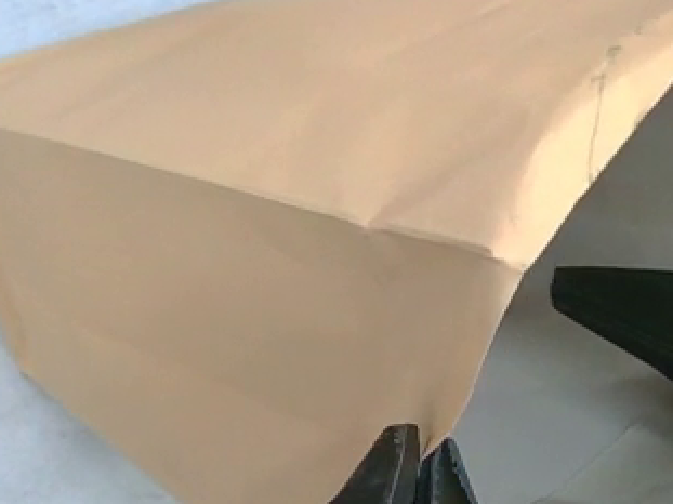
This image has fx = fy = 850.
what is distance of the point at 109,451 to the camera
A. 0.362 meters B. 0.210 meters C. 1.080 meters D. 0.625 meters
A. 0.362 meters
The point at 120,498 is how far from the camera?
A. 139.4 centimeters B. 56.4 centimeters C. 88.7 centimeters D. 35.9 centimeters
D. 35.9 centimeters
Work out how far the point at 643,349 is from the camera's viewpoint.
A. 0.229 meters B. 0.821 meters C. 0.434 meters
A. 0.229 meters
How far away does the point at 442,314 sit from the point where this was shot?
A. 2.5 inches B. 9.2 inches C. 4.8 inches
C. 4.8 inches
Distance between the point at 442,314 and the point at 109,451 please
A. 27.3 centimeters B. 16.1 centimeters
A. 27.3 centimeters
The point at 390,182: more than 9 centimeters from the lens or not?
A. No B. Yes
B. Yes
